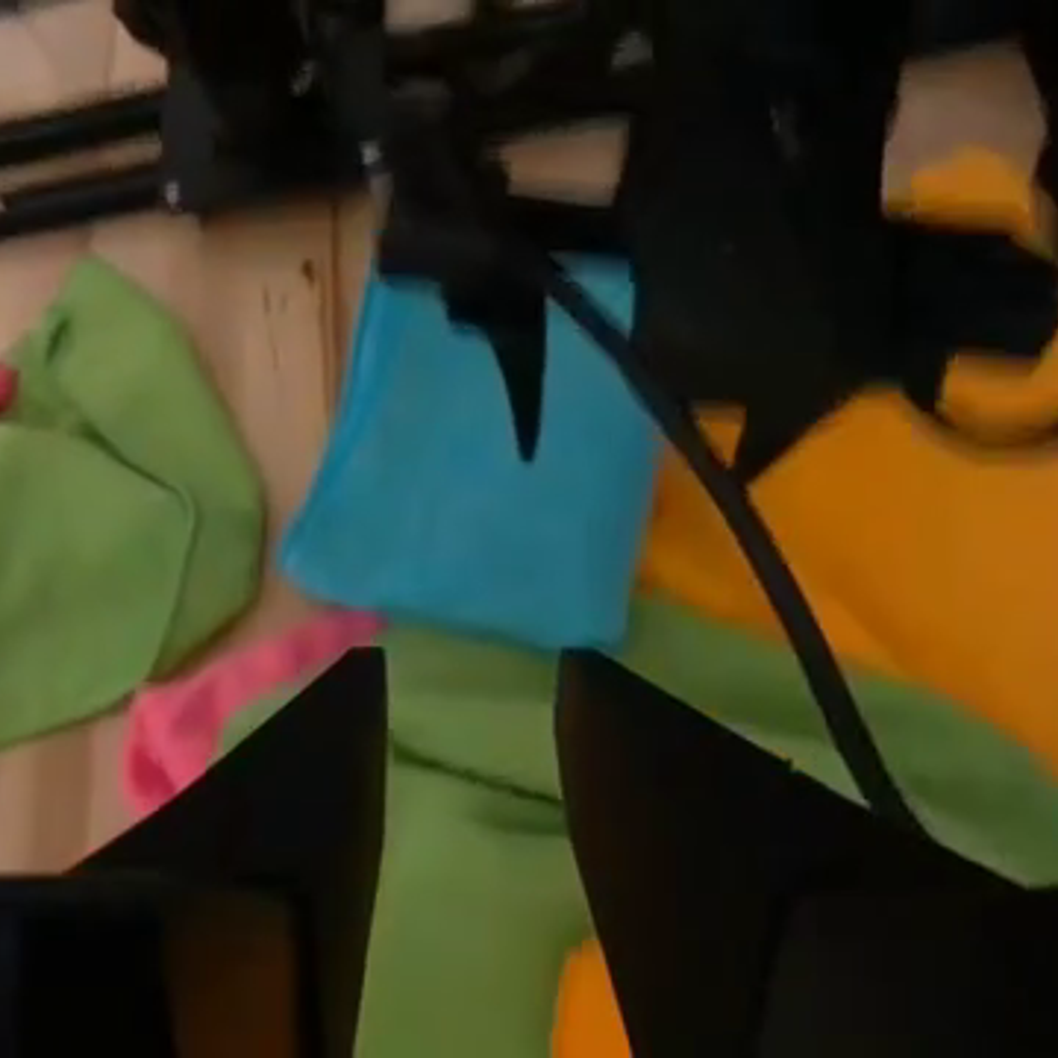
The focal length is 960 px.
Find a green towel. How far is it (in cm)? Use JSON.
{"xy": [104, 568], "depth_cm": 42.3}
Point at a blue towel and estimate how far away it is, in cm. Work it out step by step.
Pixel: (462, 539)
Opposite edges: (333, 433), (649, 500)
Size in the image = sqrt((649 - 333)**2 + (500 - 433)**2) = 323 px
Real size ~ 14.3 cm
Depth = focal length * real size / size in the image = 960 * 14.3 / 323 = 42.5 cm
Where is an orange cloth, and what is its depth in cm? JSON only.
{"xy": [1030, 577], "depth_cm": 34.8}
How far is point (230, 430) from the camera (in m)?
0.449
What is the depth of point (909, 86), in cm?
44.9
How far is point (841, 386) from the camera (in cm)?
21.0
